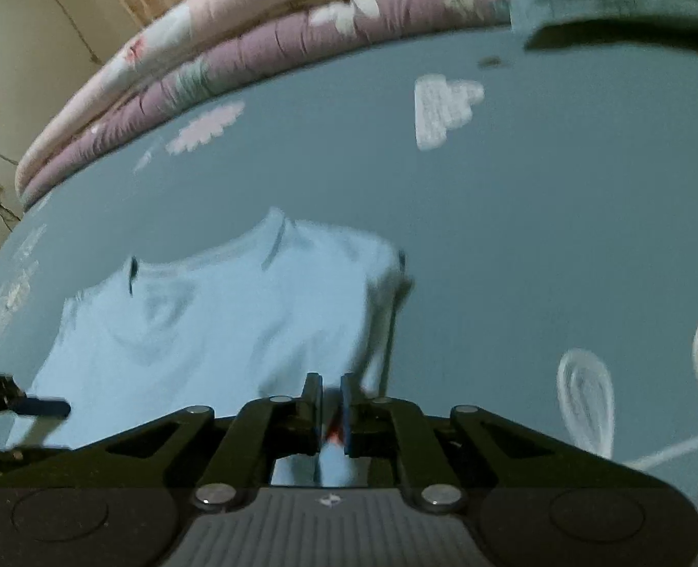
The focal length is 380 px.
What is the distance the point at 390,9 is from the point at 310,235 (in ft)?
1.408

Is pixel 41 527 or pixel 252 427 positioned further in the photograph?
pixel 252 427

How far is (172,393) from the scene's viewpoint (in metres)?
0.216

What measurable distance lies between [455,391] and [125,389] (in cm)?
22.4

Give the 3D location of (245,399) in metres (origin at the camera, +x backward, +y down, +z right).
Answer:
(-0.188, 0.060, -0.054)

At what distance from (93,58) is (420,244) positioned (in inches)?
102.60

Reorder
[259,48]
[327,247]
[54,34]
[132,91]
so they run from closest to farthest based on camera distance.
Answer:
[327,247]
[259,48]
[132,91]
[54,34]

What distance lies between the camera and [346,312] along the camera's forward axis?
19.8cm

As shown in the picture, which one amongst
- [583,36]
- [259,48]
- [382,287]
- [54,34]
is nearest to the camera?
[382,287]

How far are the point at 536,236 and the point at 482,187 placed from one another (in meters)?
0.055

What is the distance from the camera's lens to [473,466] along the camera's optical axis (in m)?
0.068

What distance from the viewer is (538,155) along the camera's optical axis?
0.234 metres

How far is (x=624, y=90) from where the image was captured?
0.244m

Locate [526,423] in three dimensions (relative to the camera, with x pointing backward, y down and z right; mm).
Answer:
(-141, 58, 76)

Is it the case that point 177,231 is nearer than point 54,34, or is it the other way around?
point 177,231

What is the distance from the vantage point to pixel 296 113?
1.391 ft

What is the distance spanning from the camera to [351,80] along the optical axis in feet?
1.421

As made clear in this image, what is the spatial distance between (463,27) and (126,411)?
59.8 cm

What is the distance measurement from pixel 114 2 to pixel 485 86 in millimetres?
2583

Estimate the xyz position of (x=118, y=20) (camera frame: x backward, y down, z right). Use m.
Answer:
(-1.676, -1.721, -1.451)

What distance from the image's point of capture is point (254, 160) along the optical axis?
37.9 cm

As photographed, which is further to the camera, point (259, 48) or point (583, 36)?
point (259, 48)

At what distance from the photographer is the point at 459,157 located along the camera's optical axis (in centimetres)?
26.0
